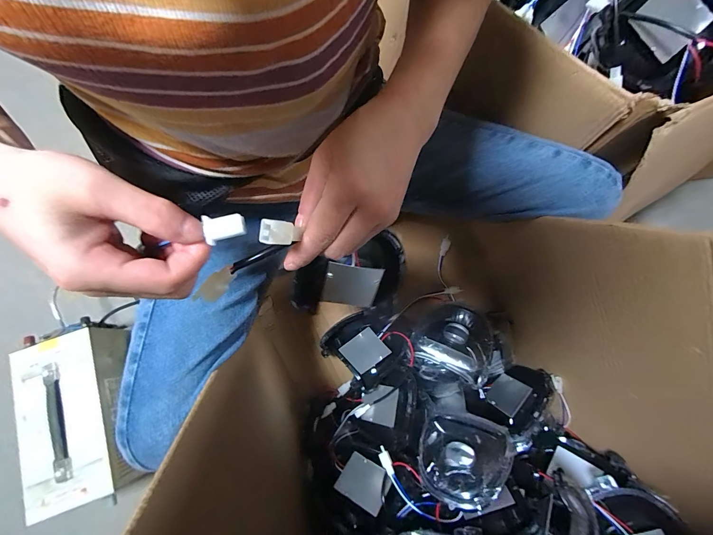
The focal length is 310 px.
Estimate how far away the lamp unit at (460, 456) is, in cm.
46.7
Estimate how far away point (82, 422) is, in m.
0.55
